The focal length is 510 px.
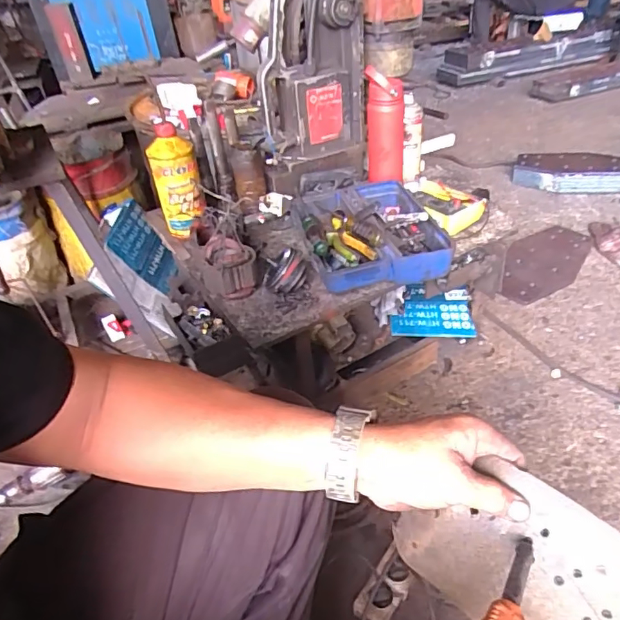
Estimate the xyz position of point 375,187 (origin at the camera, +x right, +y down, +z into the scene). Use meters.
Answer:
(0.138, -0.253, 1.035)

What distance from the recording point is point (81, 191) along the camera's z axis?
1.272 metres

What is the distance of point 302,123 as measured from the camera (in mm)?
1078

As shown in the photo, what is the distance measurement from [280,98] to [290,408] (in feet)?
2.822

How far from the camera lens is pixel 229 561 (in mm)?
435

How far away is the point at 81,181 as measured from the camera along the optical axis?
1.252 meters

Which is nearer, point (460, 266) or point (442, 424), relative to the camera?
point (442, 424)

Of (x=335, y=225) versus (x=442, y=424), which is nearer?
(x=442, y=424)

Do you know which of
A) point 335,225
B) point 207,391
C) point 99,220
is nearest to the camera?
point 207,391

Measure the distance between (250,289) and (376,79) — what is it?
487 millimetres

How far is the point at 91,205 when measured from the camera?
4.252 feet

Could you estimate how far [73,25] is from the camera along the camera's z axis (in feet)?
5.901

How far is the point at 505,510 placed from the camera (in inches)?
13.85

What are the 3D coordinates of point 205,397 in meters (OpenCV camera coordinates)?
(-0.081, 0.069, 0.406)

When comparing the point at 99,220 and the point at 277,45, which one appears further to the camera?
the point at 99,220

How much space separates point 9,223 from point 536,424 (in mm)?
1250

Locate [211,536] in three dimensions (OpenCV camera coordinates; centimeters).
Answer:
(-7.9, 18.6, 42.5)

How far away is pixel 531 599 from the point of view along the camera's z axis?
0.356 m

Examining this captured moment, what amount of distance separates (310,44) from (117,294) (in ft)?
2.165

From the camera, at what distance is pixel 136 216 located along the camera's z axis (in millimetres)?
1293

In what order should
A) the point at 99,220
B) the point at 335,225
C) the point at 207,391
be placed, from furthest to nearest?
1. the point at 99,220
2. the point at 335,225
3. the point at 207,391

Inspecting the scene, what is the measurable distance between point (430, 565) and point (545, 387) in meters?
0.764

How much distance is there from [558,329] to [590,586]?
955mm
